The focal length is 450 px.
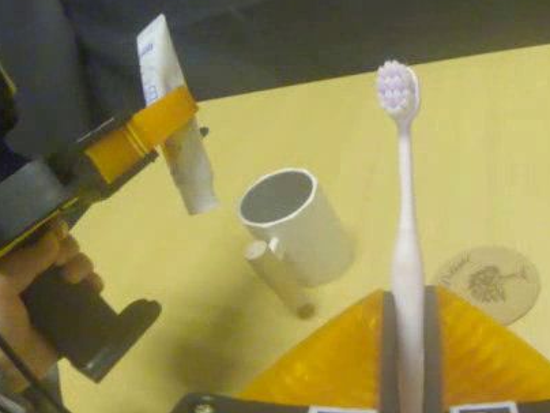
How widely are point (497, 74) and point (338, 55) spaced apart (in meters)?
0.333

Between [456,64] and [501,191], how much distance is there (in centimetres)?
34.5

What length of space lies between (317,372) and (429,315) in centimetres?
4.3

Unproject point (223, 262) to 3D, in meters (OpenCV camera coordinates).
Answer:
(-0.054, 0.066, 0.449)

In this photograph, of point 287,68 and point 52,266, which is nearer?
point 52,266

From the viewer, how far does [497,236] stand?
32.2cm

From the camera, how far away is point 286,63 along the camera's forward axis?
844mm

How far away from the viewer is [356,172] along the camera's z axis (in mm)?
483

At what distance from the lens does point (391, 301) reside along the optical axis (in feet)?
0.458

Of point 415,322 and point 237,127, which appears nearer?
point 415,322

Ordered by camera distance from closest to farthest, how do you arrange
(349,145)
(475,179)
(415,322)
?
(415,322), (475,179), (349,145)

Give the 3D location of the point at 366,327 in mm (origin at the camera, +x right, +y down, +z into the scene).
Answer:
(25, 42, 125)

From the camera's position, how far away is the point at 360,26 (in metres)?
0.695

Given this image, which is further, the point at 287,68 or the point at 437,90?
the point at 287,68

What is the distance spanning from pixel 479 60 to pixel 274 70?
44.0 centimetres

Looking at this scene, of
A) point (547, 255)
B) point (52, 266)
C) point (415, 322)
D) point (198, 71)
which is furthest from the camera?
point (198, 71)

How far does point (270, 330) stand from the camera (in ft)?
1.164

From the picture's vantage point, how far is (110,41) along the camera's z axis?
98.8cm

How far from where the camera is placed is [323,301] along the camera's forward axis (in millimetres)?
355

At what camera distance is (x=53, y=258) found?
0.758 feet

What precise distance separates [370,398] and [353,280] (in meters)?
0.272

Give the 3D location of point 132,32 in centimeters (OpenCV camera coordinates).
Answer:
(-36.9, -43.8, 94.3)

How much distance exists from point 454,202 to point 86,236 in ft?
1.766
